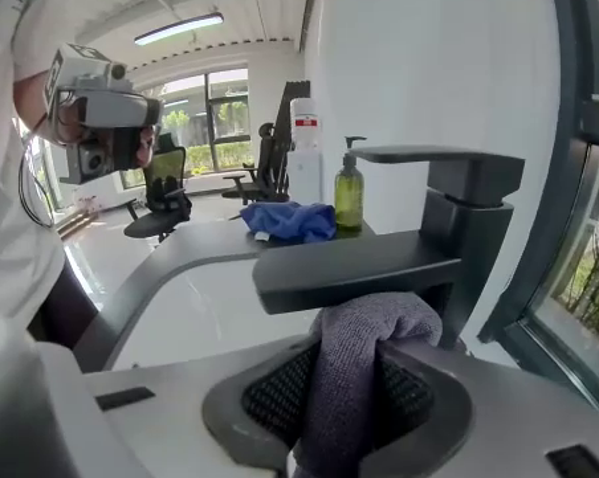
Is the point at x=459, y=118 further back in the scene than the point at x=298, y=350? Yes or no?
Yes
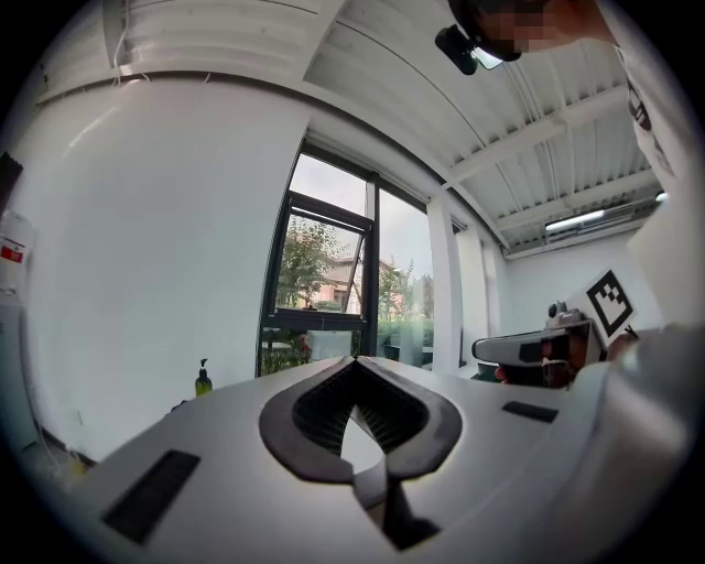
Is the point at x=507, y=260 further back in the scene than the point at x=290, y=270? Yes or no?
Yes
